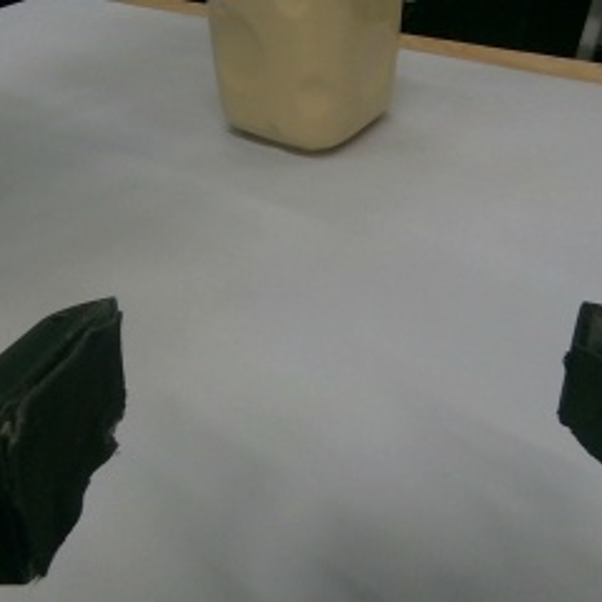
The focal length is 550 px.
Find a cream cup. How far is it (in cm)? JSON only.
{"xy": [309, 68], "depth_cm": 25.9}
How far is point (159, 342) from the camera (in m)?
0.20
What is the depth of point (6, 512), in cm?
6.4
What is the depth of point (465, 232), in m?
0.24
